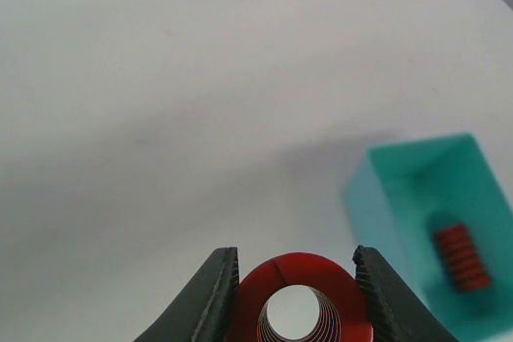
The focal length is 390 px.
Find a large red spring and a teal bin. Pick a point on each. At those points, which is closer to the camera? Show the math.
Large red spring: at (462, 263), depth ≈ 31.3 cm
Teal bin: at (410, 185), depth ≈ 36.2 cm
Compare the depths: 31.3 < 36.2
Answer: large red spring
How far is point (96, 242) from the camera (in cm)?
26.9
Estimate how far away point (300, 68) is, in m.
0.398
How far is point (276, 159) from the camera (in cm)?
34.0
